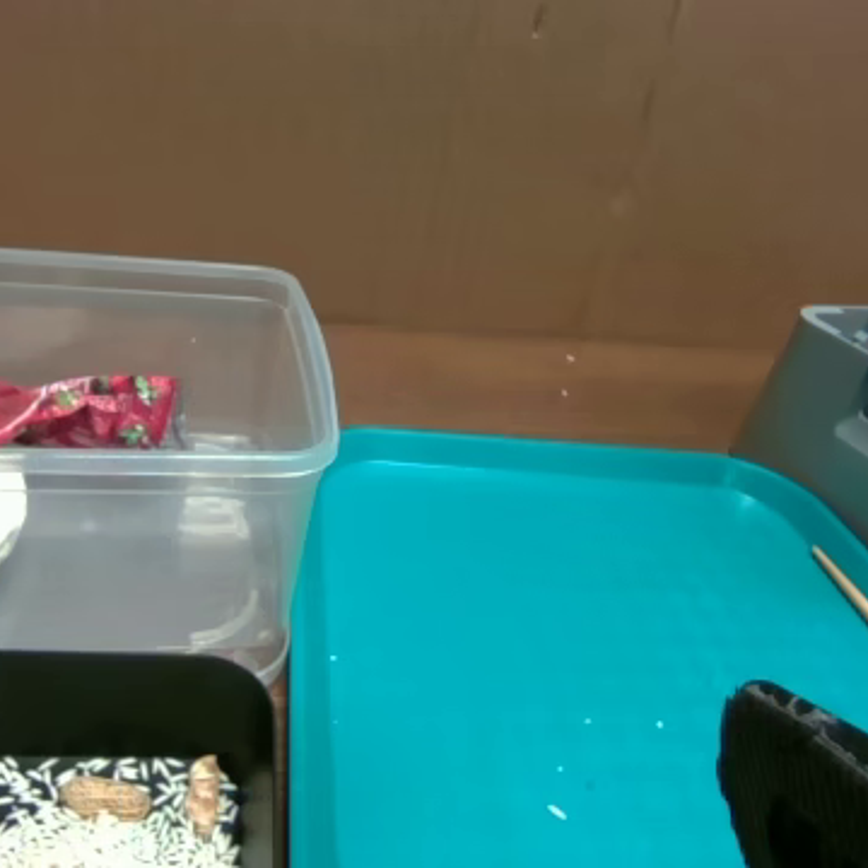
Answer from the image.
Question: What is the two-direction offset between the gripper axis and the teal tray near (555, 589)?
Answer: It's 9.8 cm right and 15.8 cm down in the gripper's frame.

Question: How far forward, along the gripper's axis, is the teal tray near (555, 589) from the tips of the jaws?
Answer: 23.3 cm in the pointing direction.

